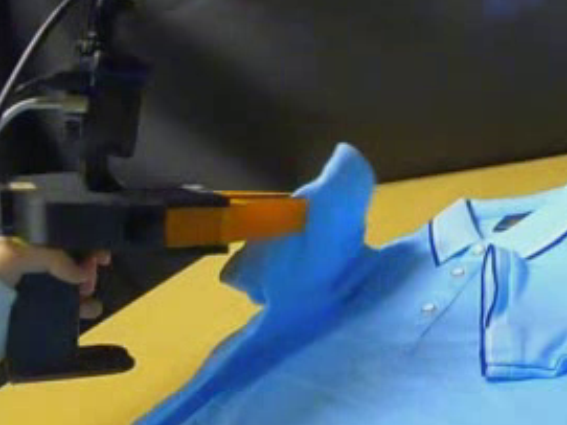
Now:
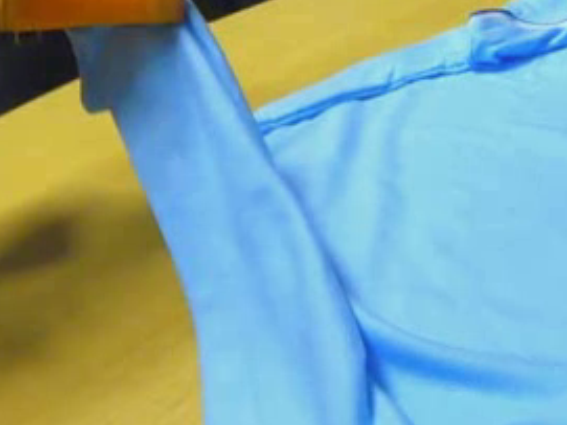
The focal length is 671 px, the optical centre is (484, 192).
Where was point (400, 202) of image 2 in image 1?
out of view
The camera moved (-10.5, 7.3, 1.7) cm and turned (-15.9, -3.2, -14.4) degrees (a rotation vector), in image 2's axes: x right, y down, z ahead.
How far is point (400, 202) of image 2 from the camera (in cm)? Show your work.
Same point in image 1: out of view, so can't triangulate
Depth ≈ 28.9 cm
